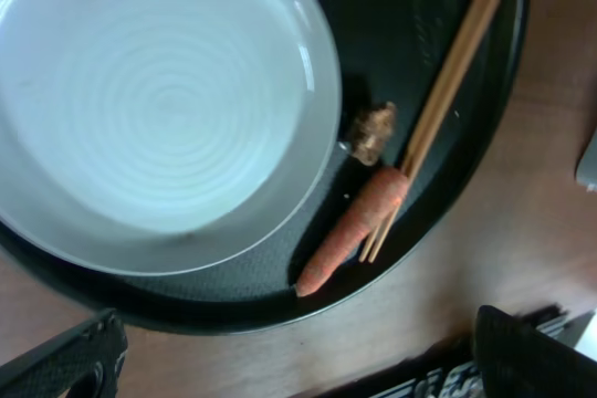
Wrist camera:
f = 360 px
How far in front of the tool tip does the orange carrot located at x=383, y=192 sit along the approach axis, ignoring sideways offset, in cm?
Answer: About 16.8 centimetres.
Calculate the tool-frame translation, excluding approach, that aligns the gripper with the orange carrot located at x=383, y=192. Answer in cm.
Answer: 6.0 centimetres to the right / 3.9 centimetres down.
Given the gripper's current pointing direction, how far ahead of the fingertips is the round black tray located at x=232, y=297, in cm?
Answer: About 14.4 centimetres.
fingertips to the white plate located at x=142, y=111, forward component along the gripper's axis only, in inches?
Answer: About 4.7 inches.
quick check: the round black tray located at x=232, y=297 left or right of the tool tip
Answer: Left.
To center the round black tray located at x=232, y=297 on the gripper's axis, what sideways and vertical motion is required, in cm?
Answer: 5.2 centimetres to the left / 11.7 centimetres down.
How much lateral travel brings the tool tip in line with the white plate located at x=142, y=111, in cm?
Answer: 8.4 centimetres to the left.
